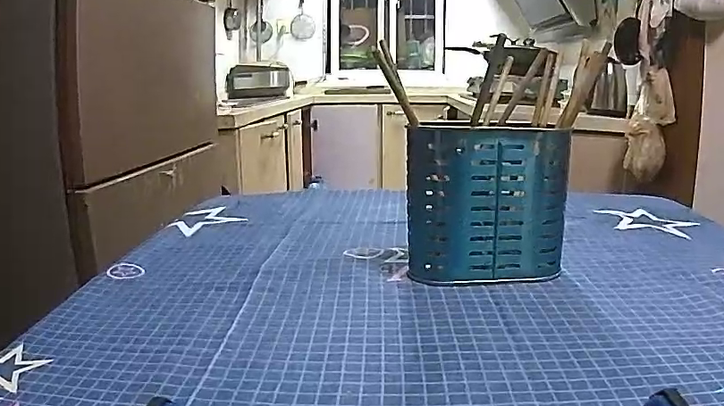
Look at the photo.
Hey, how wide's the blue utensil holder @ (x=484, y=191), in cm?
Roughly 14.2 cm.
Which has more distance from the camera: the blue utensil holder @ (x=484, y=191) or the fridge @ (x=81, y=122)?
The fridge.
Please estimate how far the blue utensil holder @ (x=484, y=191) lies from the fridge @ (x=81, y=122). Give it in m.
About 0.655 m.
